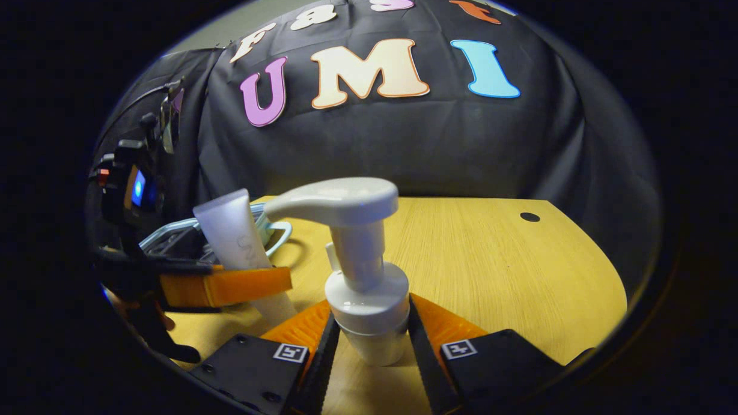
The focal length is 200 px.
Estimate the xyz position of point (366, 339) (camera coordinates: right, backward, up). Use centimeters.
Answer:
(-0.2, -9.4, -9.4)

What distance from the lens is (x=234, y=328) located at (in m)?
0.170

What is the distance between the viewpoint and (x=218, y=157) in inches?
31.38

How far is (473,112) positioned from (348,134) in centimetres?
40.6

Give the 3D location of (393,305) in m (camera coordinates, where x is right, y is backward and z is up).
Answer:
(0.012, -0.085, -0.056)

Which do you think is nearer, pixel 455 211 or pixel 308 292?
pixel 308 292

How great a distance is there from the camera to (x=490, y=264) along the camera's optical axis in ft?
0.848

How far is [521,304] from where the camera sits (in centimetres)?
16.1

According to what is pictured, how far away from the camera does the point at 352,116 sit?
0.557 meters

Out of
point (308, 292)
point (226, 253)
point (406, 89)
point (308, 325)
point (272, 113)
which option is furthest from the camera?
point (272, 113)

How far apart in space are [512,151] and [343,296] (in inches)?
25.22

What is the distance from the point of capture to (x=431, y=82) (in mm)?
445

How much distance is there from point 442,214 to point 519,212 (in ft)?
0.764

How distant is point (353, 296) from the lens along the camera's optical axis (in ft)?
0.296

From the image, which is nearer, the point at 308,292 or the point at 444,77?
the point at 308,292

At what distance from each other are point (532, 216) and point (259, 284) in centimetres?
59.0

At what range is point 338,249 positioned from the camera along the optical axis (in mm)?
83

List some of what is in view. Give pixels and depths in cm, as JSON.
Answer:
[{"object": "pump bottle", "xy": [363, 275], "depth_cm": 8.6}]
